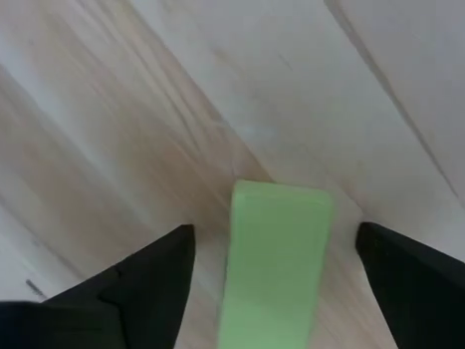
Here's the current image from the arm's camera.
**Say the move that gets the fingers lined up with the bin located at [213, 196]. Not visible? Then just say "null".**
null

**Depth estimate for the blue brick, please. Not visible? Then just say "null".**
null

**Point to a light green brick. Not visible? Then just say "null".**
[274, 264]

